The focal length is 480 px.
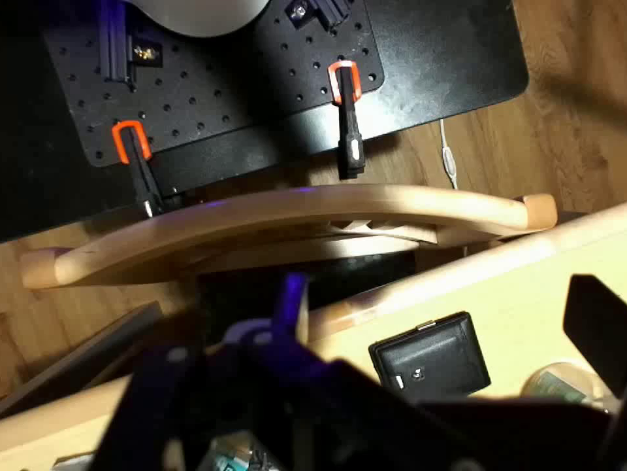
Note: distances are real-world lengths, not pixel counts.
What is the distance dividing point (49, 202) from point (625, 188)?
1.461 metres

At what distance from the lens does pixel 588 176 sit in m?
1.346

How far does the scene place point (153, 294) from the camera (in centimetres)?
125.4

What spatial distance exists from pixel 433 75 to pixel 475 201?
6.67 inches

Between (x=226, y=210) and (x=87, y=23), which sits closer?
(x=226, y=210)

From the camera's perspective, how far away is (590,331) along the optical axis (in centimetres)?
14.0

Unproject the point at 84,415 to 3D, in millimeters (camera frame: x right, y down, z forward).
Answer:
(-236, 187, 513)

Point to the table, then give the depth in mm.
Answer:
(524, 300), 526 mm

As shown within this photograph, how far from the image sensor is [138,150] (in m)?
0.491

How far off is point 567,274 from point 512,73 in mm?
232

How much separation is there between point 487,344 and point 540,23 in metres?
1.114

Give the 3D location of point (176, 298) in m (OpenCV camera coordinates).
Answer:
(-0.353, 0.163, 1.264)

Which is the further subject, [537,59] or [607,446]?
[537,59]

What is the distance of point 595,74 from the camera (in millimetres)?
1309

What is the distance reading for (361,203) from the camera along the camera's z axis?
1.287 ft

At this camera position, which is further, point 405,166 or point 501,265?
point 405,166

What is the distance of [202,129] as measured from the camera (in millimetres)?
500

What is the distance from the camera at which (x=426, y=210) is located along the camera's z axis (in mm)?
407
